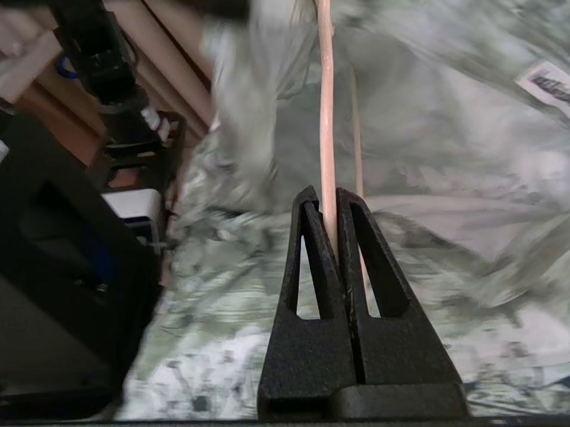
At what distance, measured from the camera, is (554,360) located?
0.199 metres

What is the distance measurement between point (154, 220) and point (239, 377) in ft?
0.975

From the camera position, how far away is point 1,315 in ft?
1.052

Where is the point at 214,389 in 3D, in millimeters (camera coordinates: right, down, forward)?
(-55, 139, 302)

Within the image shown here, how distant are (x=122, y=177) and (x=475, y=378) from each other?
0.558 m

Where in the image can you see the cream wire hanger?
(326, 119)

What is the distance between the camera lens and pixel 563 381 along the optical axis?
0.191m

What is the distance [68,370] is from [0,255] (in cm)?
16.3

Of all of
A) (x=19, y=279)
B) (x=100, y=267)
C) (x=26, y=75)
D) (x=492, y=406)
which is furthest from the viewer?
(x=26, y=75)

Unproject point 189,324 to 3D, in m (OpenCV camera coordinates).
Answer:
(-0.093, 0.107, 0.374)

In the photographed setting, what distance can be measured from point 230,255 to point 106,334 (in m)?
0.151

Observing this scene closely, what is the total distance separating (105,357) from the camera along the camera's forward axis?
0.390 metres

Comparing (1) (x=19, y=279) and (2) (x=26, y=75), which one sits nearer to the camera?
(1) (x=19, y=279)

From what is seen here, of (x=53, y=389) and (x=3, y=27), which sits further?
(x=3, y=27)

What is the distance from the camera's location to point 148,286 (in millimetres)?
483

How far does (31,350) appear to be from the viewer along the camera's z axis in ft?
1.188

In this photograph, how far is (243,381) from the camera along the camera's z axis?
0.955 ft

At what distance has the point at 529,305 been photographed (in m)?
0.223
